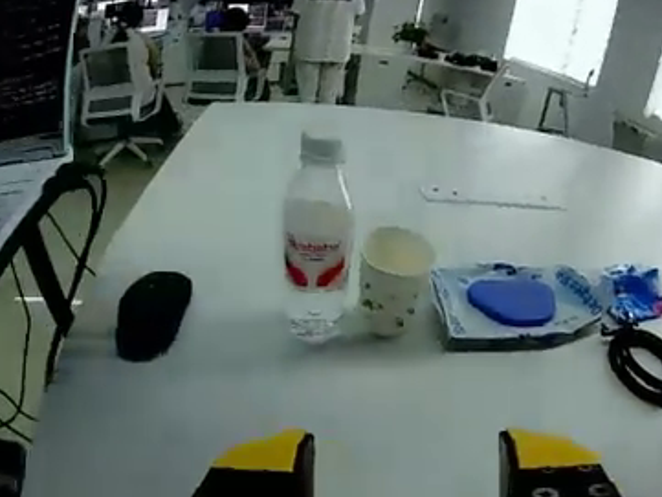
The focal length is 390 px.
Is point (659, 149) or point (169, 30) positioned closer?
point (659, 149)

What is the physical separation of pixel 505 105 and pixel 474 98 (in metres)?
0.49

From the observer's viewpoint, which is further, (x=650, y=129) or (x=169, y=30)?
(x=169, y=30)

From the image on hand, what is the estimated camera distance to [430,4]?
221.54 inches

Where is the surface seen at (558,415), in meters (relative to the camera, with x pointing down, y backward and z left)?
(0.144, -0.266, -0.189)

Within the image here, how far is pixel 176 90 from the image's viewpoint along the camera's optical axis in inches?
106.43

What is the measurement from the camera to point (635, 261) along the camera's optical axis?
0.49 meters

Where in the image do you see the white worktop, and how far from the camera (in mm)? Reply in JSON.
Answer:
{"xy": [360, 417], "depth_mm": 271}

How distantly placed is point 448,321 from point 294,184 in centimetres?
18.9

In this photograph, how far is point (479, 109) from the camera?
2853 millimetres

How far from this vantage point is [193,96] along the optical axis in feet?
8.60

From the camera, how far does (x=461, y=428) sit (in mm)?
262

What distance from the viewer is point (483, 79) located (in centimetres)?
315.1

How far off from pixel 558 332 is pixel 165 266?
426 mm

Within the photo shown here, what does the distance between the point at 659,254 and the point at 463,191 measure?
1.312 feet

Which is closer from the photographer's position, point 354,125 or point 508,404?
point 508,404

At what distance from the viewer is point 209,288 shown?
1.263 feet

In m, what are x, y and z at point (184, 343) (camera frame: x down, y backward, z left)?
(0.081, -0.321, 0.133)
